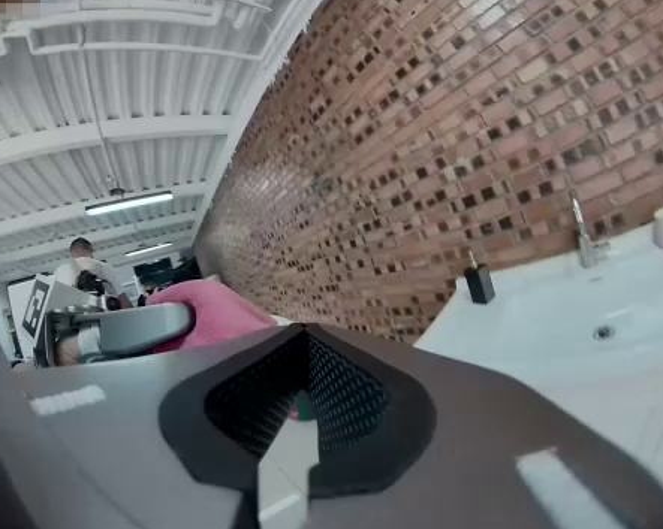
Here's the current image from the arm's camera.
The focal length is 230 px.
(1) Looking from the camera, how much further away is the spot at pixel 297,50 than the spot at pixel 425,151? I need it in inches. Round it. Leave out the unit.
Solution: 8
(2) How far is the spot at pixel 282,117 from where the picture was taken? I need it in inches. Round it. Leave out the unit.
Solution: 55
(3) The spot at pixel 262,224 nearer to the lens than the spot at pixel 337,139? (Y/N)
Solution: N.
(4) What distance separates the spot at pixel 298,47 from the camera? I need it in inches. Round it. Leave out the unit.
Solution: 40
(5) Need depth of the spot at pixel 243,250 from the camera. I need it in inches. Round it. Leave out the unit.
Solution: 112
(6) How far apart, point to point, are the spot at pixel 282,117 and the spot at pixel 262,224? I need it in inches. Round it. Leave out the unit.
Solution: 43
(7) Determine the distance from the spot at pixel 297,50 to the spot at pixel 337,139. I need it in inches. Round it. Leave out the unit.
Solution: 29
